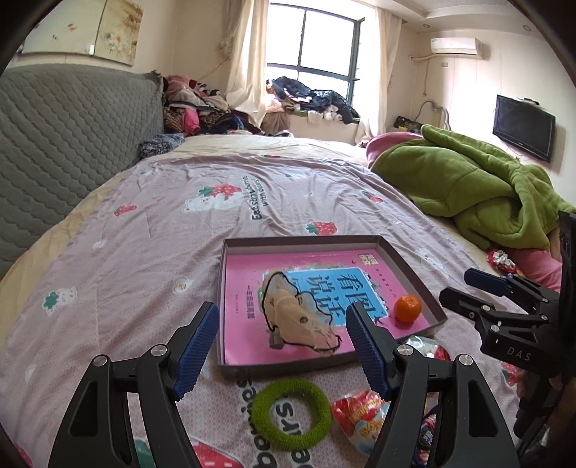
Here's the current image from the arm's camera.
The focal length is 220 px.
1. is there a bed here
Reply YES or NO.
YES
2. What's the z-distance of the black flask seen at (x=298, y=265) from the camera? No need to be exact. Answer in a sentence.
There isn't a black flask in this view.
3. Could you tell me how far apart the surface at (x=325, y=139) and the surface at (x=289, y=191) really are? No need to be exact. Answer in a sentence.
The distance separating the surface at (x=325, y=139) and the surface at (x=289, y=191) is roughly 2485 millimetres.
